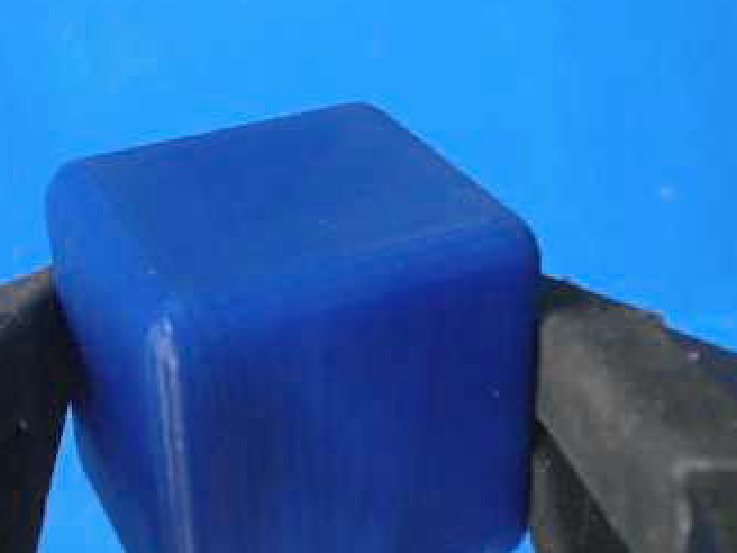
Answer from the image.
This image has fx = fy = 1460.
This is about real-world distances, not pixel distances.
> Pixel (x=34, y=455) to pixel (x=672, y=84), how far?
~34.8 centimetres
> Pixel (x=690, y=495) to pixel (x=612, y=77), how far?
~36.8 centimetres
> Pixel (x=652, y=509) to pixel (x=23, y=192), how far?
~33.6 centimetres
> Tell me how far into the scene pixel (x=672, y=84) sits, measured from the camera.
I'd say 44.9 centimetres.
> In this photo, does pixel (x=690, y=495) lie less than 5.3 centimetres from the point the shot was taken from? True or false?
false
